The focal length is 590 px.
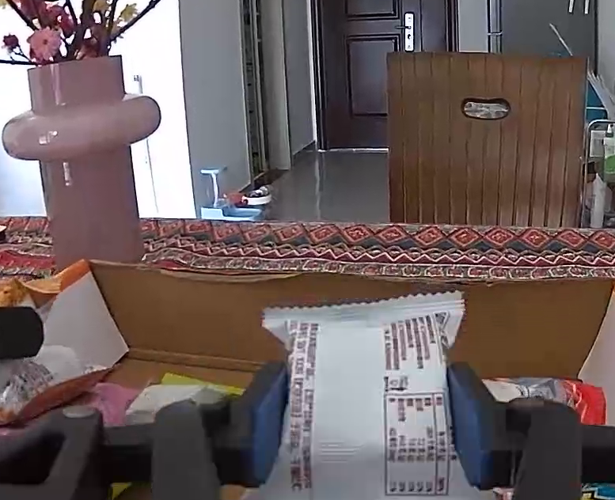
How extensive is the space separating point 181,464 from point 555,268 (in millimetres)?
460

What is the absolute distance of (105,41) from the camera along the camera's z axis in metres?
0.475

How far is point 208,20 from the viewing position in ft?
9.588

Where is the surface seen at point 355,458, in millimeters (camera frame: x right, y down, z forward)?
(9, 43, 117)

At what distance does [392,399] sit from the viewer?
4.90 inches

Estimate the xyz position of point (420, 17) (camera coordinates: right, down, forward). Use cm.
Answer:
(87.4, -185.8, 436.8)

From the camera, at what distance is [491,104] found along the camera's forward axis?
1.051m

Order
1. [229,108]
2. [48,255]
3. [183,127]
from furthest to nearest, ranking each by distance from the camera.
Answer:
[229,108] → [183,127] → [48,255]

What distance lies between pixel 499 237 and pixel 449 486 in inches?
18.65

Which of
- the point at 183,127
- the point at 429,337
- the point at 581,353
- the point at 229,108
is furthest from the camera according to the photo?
the point at 229,108

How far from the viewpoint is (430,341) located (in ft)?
0.438

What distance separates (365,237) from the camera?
0.582 metres

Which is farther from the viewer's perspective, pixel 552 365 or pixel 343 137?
pixel 343 137

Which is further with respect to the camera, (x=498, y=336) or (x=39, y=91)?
(x=39, y=91)

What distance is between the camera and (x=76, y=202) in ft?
1.597

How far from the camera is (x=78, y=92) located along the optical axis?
1.507ft

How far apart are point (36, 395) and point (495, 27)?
9.609 feet

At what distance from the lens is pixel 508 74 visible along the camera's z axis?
103.3cm

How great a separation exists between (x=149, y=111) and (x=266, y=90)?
3.428 meters

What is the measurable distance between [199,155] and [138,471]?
294.9 cm

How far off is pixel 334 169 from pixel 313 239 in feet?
12.078

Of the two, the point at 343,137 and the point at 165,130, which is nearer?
the point at 165,130

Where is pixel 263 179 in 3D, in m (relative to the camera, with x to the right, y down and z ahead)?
(-0.291, -0.457, 3.805)
